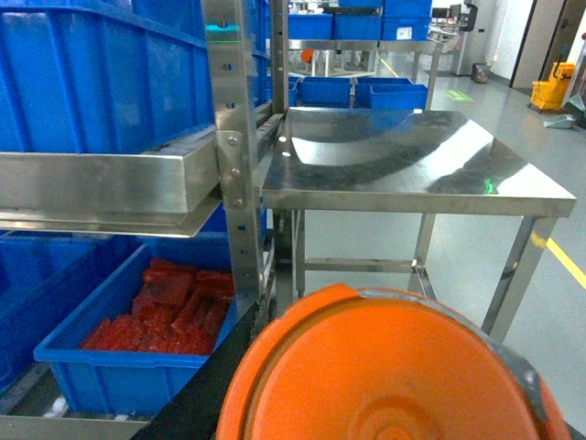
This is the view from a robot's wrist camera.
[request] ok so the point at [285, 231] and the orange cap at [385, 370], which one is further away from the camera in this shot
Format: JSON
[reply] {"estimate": "point at [285, 231]"}
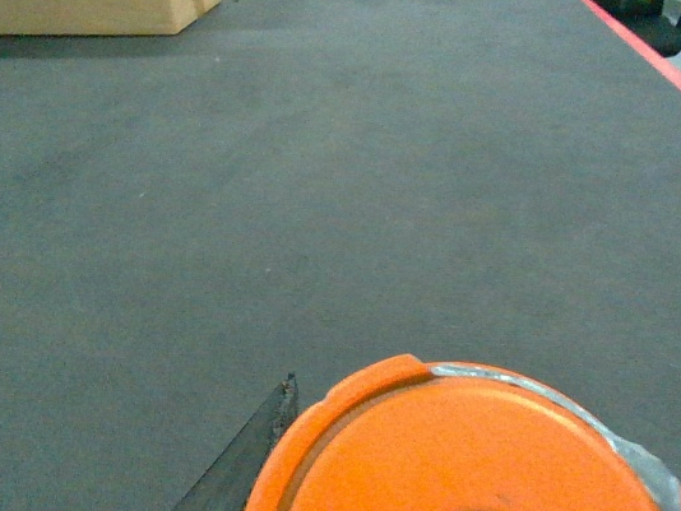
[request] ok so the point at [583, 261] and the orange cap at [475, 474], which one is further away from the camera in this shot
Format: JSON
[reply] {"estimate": "point at [583, 261]"}
